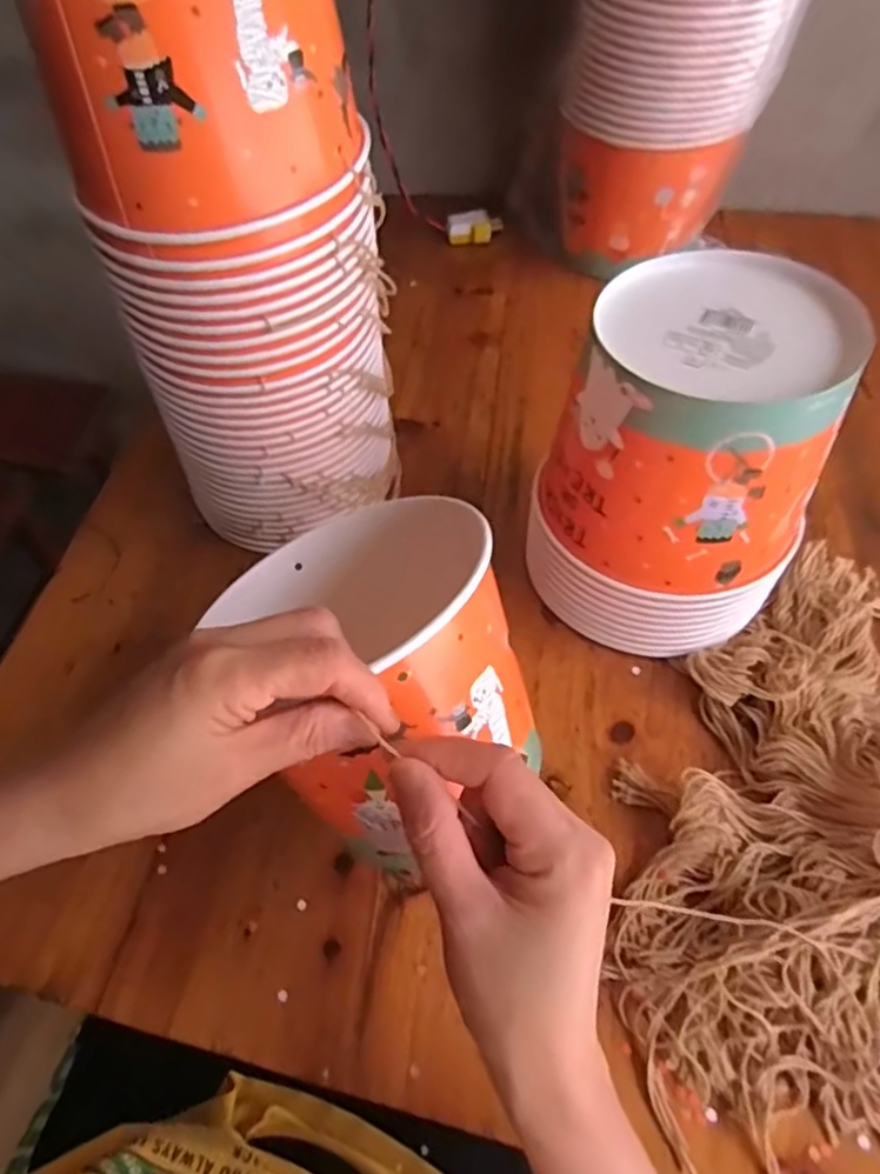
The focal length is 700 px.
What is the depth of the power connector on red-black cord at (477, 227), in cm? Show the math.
Edges: (445, 231), (502, 224)
Physical span ~ 6.3 cm
Apparent span = sqrt((502 - 445)**2 + (231 - 224)**2) = 57 px
Distance from the camera = focal length * physical span / apparent span = 700 * 6.3 / 57 = 77.4 cm
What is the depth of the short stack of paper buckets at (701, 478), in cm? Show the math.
Edges: (762, 252), (613, 648)
Physical span ~ 26.0 cm
Apparent span = sqrt((762 - 613)**2 + (648 - 252)**2) = 423 px
Distance from the camera = focal length * physical span / apparent span = 700 * 26.0 / 423 = 43.0 cm
